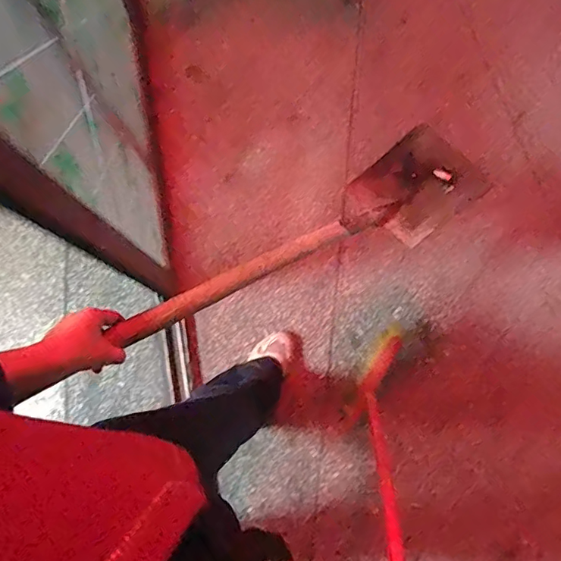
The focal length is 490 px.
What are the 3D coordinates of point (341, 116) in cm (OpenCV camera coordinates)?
(17.5, -47.1, 140.0)

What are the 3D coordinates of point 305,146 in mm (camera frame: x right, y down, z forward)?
(70, -379, 1382)

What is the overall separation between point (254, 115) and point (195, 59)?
0.238m

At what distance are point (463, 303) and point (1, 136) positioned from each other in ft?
3.655

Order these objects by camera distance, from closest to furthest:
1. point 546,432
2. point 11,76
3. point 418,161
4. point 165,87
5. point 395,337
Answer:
point 11,76
point 418,161
point 395,337
point 546,432
point 165,87

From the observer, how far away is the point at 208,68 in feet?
4.646

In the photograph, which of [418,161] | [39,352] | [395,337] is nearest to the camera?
[39,352]

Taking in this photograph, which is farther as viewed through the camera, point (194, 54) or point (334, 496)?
point (194, 54)

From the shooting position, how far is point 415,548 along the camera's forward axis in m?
1.213

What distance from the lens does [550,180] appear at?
1.373m

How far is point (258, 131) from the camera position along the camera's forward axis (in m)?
1.398

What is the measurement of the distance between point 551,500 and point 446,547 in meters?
0.283

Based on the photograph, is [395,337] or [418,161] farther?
[395,337]

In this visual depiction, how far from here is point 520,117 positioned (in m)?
1.400

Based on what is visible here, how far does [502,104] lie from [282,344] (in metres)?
0.939

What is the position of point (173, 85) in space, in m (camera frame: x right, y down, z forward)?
(-0.304, -0.557, 1.391)

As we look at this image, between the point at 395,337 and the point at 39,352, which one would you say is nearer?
the point at 39,352

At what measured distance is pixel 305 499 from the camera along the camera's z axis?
120.6 cm

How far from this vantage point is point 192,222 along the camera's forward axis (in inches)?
52.33

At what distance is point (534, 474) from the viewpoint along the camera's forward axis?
121.2 cm

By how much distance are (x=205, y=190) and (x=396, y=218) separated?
65.9cm

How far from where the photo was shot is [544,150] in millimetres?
1393

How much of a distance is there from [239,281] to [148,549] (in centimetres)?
45.4
